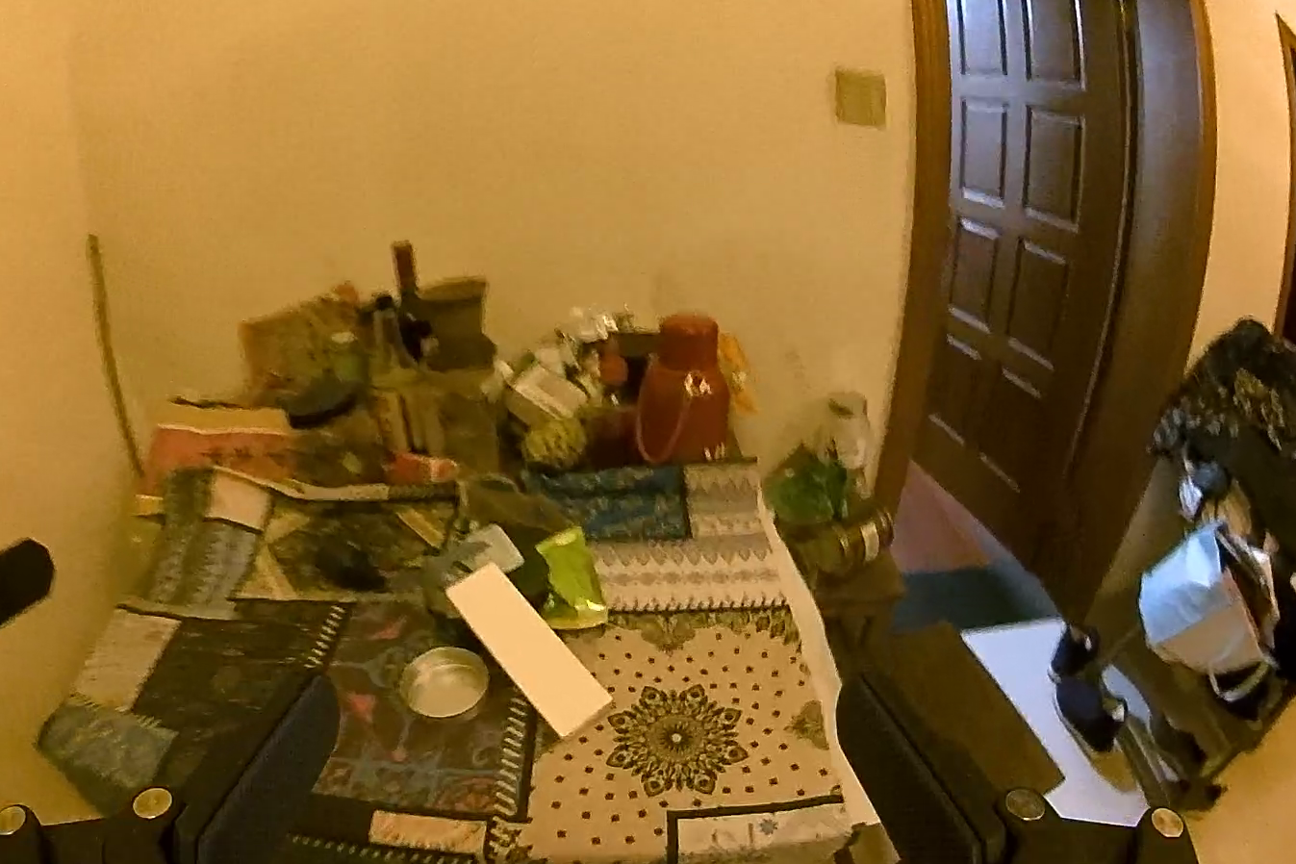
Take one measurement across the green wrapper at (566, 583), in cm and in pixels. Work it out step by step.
Physical size: about 8.9 cm
Edge pixels: (553, 535), (580, 630)
Size in pixels = sqrt((580 - 553)^2 + (630 - 535)^2) = 99 px
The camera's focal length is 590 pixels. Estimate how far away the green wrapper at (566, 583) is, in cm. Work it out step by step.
Distance = focal length * physical size / size in pixels = 590 * 8.9 / 99 = 53.0 cm
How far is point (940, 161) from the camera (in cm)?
67.6
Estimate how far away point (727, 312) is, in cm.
86.5
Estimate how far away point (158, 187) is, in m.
0.716
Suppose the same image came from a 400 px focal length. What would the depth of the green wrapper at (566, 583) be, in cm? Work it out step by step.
Distance = focal length * physical size / size in pixels = 400 * 8.9 / 99 = 36.0 cm
